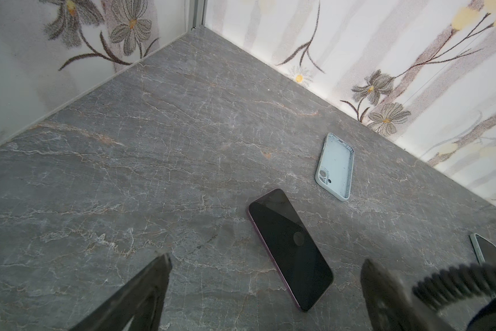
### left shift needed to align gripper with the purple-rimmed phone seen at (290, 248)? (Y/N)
N.

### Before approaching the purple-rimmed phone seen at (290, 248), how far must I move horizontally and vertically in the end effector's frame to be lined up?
3.8 cm right, 14.2 cm down.

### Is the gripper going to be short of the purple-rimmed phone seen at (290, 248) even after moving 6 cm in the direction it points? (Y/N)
Y.

